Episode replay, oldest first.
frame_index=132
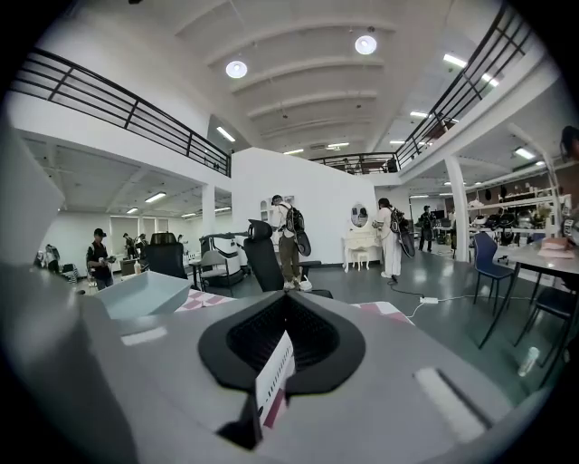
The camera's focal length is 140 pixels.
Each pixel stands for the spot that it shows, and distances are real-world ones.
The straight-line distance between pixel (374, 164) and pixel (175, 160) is 6.6 m.
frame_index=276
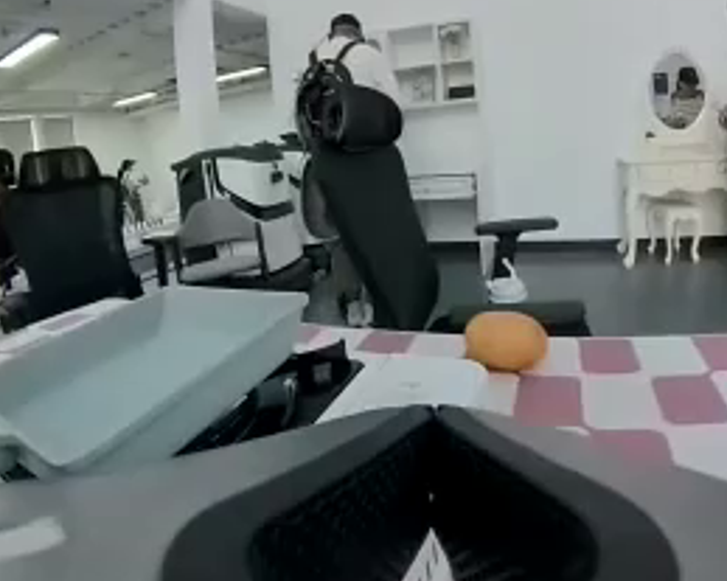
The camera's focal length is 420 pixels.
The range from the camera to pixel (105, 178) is 1.8 m.
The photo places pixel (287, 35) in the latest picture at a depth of 3.6 m.
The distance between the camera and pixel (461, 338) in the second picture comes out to 0.6 m.
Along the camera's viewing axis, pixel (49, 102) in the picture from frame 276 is 5.8 m out.
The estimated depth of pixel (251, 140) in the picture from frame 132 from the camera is 6.0 m.
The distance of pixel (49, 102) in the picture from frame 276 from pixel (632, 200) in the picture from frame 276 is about 8.1 m.
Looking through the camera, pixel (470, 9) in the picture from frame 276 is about 2.9 m away.
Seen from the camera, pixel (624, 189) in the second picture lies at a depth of 2.9 m.
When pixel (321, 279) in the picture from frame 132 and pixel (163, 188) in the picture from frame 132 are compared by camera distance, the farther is pixel (163, 188) in the picture from frame 132.
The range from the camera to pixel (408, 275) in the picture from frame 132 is 2.1 m.
